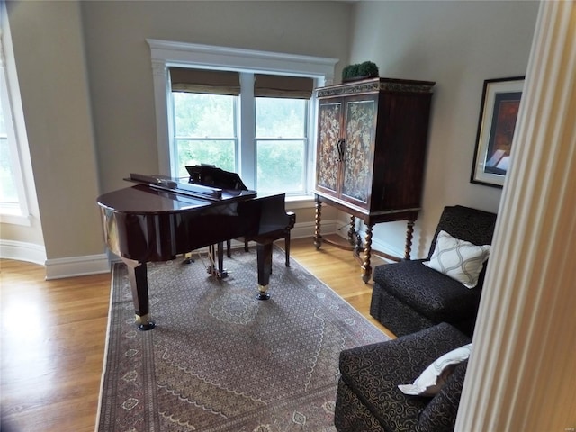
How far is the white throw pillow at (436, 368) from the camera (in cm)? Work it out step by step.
Edges: (402, 392), (472, 344)
True size ≈ 33.7 cm
Apparent size = sqrt((472 - 402)^2 + (392 - 344)^2) = 85 px
Focal length ≈ 350 px
Depth = focal length * true size / apparent size = 350 * 33.7 / 85 = 138.8 cm
